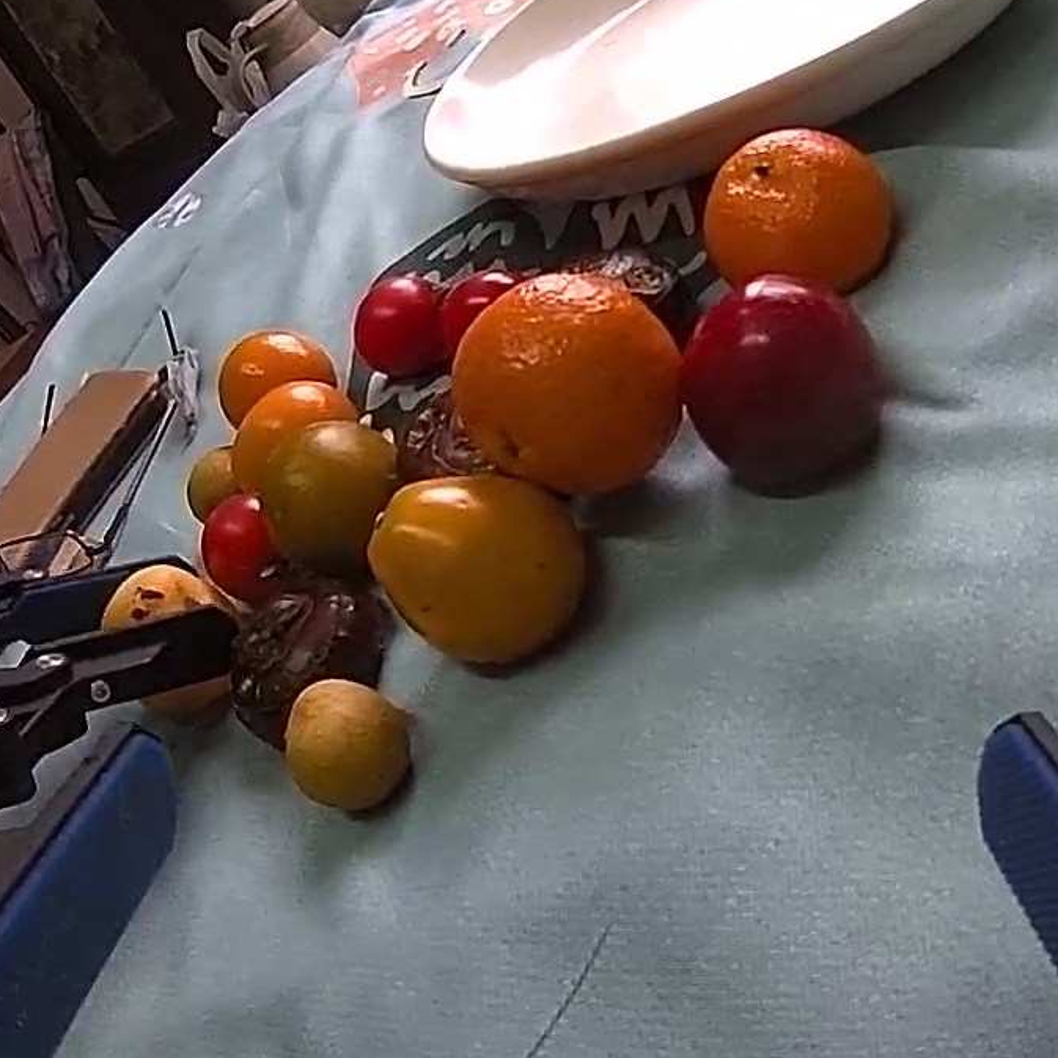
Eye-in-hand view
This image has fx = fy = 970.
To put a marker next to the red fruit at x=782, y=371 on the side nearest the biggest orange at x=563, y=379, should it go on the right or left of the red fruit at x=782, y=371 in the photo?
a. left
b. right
a.
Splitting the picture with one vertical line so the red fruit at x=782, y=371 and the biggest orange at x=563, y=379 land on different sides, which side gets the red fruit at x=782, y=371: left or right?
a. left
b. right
b.
